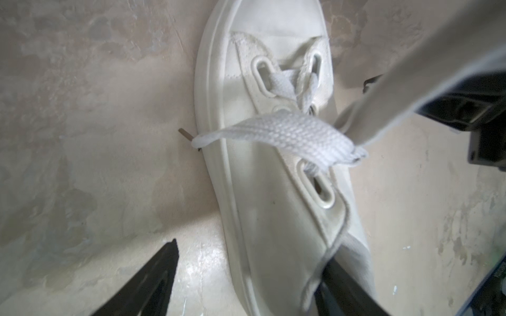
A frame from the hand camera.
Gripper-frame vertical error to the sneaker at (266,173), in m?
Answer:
You'd move 0.038m up.
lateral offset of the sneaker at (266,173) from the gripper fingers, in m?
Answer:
About 0.013m right, I think.
